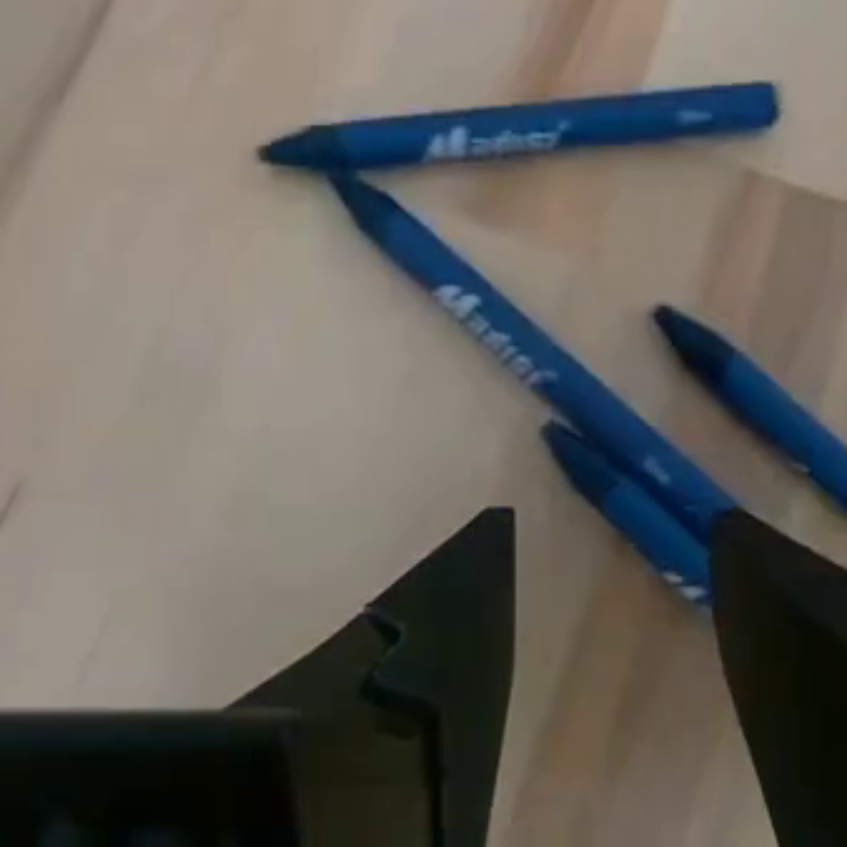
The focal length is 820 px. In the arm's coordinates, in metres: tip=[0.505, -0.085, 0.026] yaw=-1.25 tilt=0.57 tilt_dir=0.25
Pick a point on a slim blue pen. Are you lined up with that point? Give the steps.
Slim blue pen: pixel (665, 545)
Spot straight below the gripper: (604, 543)
Offset right in the image ≈ 0.009 m
Offset up in the image ≈ 0.000 m
Image right, in the arm's axes = (cos(yaw), sin(yaw)) = (cos(-1.25), sin(-1.25)) = (0.315, -0.949)
Image up, in the arm's axes = (-sin(yaw), cos(yaw)) = (0.949, 0.315)
Move = offset right · image right + offset up · image up = 0.009 · (0.315, -0.949) + 0.000 · (0.949, 0.315) = (0.003, -0.009) m
Target = tip + move = (0.505, -0.085) + (0.003, -0.009) = (0.508, -0.094) m
Distance to move = √(0.003² + (-0.009)²) = 0.009 m
Lined up (within 0.02 m)? 0.009 < 0.02, so yes
